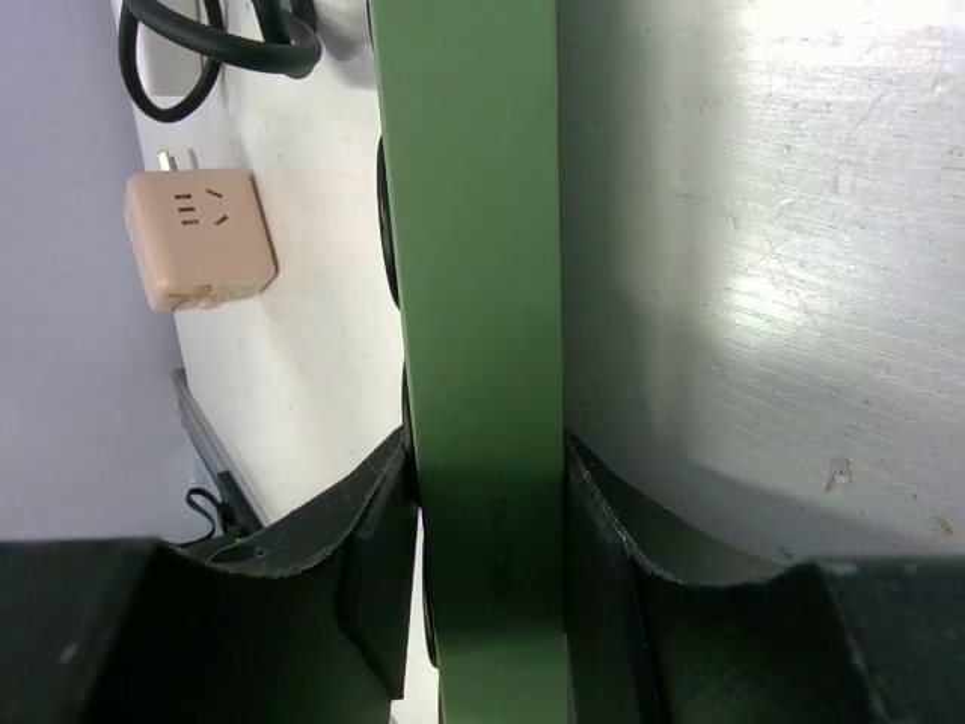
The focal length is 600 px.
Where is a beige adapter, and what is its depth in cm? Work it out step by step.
Position in the image: (196, 222)
Edge pixels: (181, 171), (217, 305)
Apparent size = sqrt((217 - 181)**2 + (305 - 171)**2) = 139 px
Actual size ~ 6.8 cm
Depth = focal length * actual size / apparent size = 600 * 6.8 / 139 = 29.4 cm
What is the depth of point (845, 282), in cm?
8.3
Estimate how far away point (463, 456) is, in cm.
10.8
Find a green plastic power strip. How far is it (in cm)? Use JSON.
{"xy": [468, 68], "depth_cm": 8.9}
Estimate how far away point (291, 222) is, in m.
0.249
